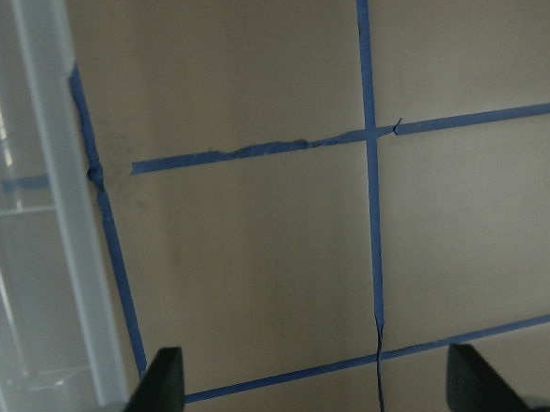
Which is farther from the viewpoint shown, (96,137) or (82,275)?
(82,275)

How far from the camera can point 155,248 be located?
388 mm

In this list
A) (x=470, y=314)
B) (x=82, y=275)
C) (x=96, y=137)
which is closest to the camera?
(x=96, y=137)

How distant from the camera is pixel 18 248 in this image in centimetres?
36.8

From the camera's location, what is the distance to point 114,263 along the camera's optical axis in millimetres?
386

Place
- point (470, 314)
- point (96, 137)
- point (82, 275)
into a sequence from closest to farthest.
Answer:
point (96, 137)
point (82, 275)
point (470, 314)

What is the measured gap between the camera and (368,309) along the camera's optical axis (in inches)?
17.48

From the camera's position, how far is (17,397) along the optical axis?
409mm

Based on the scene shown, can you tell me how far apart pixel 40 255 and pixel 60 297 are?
4.2cm

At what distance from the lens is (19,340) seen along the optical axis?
39.2cm

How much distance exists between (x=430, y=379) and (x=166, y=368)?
437 mm

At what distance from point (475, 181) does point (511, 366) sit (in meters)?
0.239

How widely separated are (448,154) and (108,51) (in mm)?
312

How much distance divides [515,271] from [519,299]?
0.036m

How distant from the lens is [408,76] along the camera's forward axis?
0.379 m

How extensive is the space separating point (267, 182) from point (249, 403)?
236mm

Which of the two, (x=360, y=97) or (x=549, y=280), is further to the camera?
(x=549, y=280)

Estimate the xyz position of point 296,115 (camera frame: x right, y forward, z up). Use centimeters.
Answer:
(1.9, 37.3, 7.9)

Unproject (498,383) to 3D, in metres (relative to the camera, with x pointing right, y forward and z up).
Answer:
(0.061, 0.117, -0.048)

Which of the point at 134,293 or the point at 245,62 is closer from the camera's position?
the point at 245,62

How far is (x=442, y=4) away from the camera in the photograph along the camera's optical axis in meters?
0.365

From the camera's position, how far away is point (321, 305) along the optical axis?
1.421 feet

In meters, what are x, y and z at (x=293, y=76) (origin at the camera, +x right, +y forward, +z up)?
(0.015, 0.363, 0.110)
